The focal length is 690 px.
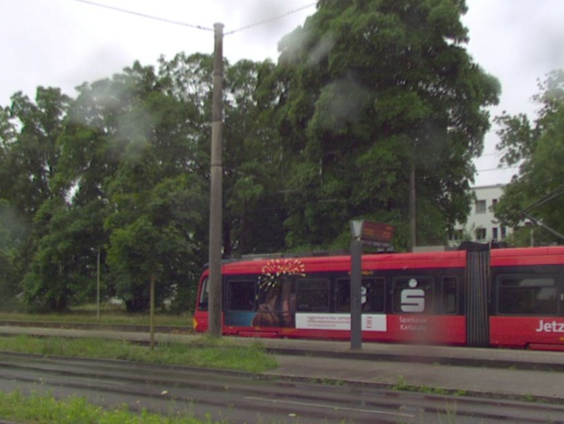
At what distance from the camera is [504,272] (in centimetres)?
2164

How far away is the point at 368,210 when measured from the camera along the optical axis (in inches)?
1426

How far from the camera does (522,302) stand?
77.9 ft

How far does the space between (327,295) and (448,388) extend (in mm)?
15307

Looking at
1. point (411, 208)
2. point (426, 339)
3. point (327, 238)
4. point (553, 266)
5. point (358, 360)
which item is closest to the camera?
point (358, 360)

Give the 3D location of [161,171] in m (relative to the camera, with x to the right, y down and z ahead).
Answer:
(-3.38, -1.09, 19.33)

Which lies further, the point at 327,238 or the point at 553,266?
the point at 327,238

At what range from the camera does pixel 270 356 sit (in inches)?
658

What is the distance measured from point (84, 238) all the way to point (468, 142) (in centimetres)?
2541

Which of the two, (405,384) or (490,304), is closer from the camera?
(405,384)

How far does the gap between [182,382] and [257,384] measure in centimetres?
239

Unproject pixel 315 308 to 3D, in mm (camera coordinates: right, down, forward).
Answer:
(1367, 3890, 28353)

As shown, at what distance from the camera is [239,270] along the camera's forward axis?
2835 centimetres

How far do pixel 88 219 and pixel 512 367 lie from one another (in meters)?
36.0

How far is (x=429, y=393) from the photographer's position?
13.0 metres

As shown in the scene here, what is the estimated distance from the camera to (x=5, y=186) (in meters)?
54.3

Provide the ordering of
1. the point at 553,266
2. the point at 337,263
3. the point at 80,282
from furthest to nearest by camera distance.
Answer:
the point at 80,282
the point at 337,263
the point at 553,266

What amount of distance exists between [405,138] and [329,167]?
4307mm

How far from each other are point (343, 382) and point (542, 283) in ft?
31.8

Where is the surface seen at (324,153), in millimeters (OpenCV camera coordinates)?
(2106, -2846, 35709)

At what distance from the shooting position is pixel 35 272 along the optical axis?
47.5 meters

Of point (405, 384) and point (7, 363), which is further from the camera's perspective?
point (7, 363)

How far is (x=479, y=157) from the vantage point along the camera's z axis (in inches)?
1540
